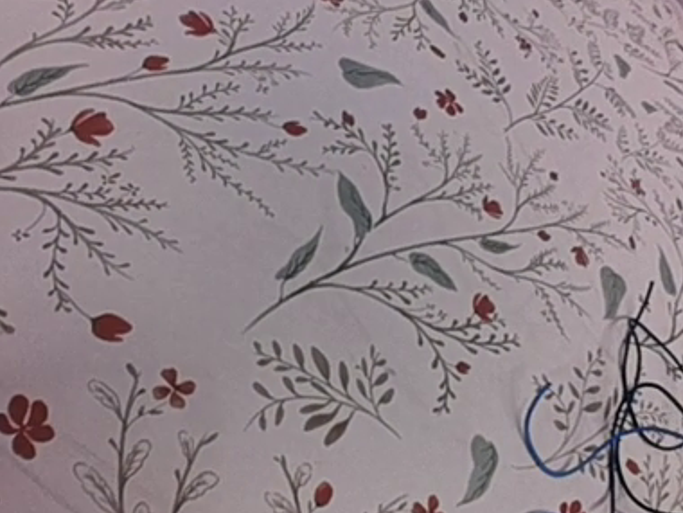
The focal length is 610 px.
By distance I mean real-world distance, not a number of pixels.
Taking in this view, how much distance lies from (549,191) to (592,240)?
0.034m

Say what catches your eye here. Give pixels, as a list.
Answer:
- loose black cable [651, 414]

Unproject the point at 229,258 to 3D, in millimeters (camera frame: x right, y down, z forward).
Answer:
(-37, 1, 202)

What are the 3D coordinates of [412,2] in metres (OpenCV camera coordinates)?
(0.040, -0.143, 0.326)

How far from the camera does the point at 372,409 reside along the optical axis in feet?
0.656

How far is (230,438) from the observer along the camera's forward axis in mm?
175

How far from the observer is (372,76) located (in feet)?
0.912

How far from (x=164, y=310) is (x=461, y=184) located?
14.7 cm

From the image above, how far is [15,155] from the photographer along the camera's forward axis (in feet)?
0.601

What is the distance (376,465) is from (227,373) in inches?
2.23

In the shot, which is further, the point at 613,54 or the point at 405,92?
the point at 613,54

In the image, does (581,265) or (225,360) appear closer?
(225,360)

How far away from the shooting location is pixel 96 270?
0.180 metres

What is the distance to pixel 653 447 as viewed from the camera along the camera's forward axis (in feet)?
0.826

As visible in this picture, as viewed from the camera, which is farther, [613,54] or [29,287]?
[613,54]

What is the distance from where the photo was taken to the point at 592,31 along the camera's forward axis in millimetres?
426

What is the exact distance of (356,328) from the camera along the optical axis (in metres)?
0.212

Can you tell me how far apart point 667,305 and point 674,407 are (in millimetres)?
62
